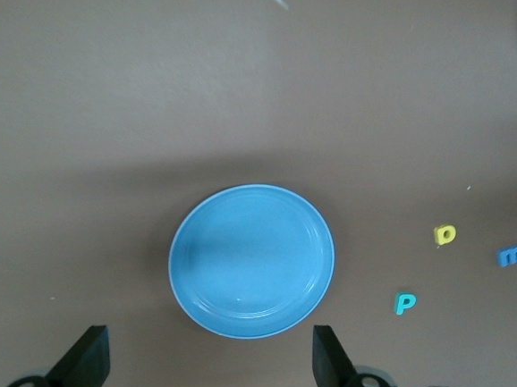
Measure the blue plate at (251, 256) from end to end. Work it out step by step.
Real span ~ 19.6 cm
Endpoints: (169, 261), (334, 261)
Apparent span = 334 - 169 = 165 px
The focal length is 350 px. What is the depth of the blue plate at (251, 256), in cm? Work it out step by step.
Distance from the camera = focal length * real span / apparent span = 350 * 19.6 / 165 = 41.6 cm
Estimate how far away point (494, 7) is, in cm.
39.8
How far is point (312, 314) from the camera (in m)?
0.463
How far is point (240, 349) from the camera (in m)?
0.461
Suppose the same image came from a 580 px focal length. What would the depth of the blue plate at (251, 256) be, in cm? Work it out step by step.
Distance from the camera = focal length * real span / apparent span = 580 * 19.6 / 165 = 68.9 cm
